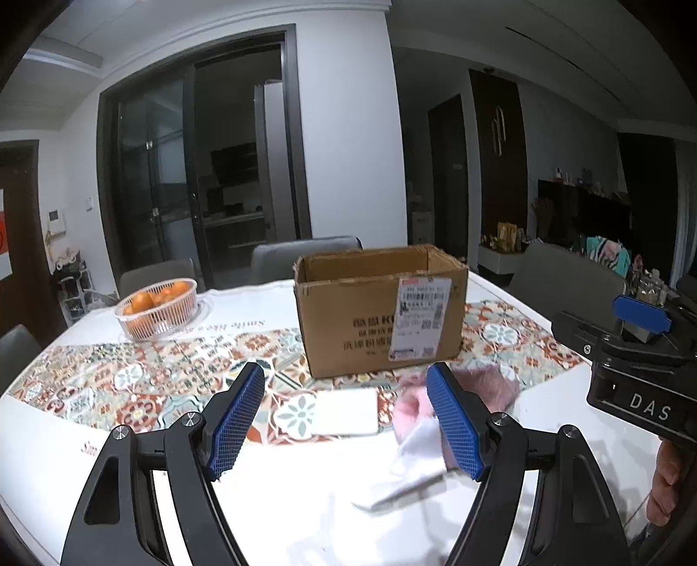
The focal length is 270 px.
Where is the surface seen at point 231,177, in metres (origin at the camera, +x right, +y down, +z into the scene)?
(-1.571, -1.639, 3.222)

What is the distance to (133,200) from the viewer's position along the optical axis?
4.577ft

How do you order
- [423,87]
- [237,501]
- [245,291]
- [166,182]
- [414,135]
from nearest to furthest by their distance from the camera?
[237,501], [245,291], [166,182], [423,87], [414,135]

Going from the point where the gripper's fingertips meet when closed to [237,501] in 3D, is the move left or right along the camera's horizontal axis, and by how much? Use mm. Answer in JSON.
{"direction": "left", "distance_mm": 110}

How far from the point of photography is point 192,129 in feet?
4.161

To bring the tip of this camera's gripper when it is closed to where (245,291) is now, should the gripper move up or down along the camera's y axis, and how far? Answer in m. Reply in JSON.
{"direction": "up", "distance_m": 0.047}

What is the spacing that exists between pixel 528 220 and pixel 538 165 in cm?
67.9

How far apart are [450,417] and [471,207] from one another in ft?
9.769

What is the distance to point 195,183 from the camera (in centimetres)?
141.4

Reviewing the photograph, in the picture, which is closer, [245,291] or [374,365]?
[374,365]

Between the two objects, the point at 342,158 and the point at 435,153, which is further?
the point at 435,153

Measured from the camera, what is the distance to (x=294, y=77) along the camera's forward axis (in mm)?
1175

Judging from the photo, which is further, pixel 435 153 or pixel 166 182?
pixel 435 153

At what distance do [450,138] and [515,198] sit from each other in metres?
1.074

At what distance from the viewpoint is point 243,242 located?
334.8 centimetres

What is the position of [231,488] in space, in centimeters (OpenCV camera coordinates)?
(-12.0, 20.4, 21.1)

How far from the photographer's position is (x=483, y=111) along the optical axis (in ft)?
6.373

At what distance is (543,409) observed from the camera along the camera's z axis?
0.260m

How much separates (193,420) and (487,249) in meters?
2.705

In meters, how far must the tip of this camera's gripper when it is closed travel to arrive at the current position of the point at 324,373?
0.259

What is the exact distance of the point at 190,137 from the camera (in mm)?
1284

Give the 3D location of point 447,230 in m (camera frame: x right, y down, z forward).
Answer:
(1.343, -0.861, 3.269)

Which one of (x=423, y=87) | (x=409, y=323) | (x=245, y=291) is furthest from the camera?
(x=423, y=87)

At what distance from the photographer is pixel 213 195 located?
3330 mm

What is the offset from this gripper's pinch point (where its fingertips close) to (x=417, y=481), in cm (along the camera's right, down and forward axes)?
(6.5, 13.0, 6.0)

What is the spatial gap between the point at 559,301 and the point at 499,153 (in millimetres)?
2406

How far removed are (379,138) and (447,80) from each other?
204.1 cm
